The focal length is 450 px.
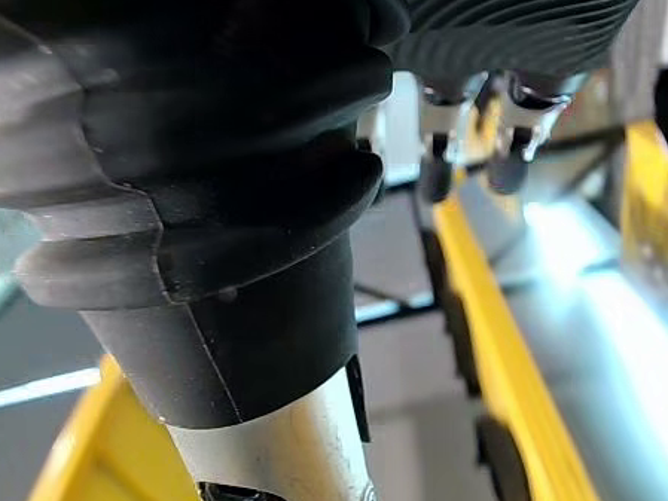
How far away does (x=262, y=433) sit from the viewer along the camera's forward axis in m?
0.086

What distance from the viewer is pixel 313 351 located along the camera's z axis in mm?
88

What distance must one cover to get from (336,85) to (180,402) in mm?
61

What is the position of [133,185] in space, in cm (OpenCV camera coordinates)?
(-2.5, -0.8, 5.8)

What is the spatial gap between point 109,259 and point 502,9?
0.087m

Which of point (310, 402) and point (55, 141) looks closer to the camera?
point (55, 141)

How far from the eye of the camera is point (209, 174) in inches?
2.42

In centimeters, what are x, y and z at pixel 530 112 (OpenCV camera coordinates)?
(6.9, -4.9, 15.3)

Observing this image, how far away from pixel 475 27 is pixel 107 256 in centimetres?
8.6

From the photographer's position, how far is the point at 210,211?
0.066 m

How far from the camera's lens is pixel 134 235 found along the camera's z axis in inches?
2.64

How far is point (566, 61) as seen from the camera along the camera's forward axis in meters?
0.109

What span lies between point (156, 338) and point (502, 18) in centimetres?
9.3

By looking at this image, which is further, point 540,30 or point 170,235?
point 540,30

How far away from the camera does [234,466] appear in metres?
0.089

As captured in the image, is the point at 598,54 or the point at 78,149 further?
the point at 598,54

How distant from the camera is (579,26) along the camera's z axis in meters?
0.094

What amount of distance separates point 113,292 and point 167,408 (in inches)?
1.11

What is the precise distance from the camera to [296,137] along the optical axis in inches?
2.55

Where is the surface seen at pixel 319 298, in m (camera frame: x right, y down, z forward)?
(-0.003, 0.009, 0.086)
